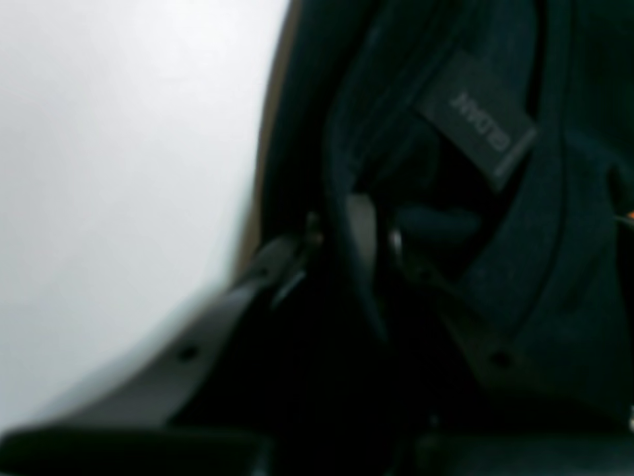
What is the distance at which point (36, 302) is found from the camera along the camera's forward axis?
8.2cm

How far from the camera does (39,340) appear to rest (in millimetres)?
83

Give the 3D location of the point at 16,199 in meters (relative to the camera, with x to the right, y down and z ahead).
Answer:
(-0.061, -0.008, 0.078)

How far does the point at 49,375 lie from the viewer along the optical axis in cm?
8.5

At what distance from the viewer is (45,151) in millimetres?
79

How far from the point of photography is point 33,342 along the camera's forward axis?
8.2cm

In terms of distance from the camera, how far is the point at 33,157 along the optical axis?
0.257 ft

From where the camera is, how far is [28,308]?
8.1cm

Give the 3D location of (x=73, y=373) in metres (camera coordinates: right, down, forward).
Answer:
(-0.057, 0.032, 0.087)

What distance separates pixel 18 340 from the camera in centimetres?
8.1

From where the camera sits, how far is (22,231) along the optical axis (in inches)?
3.11
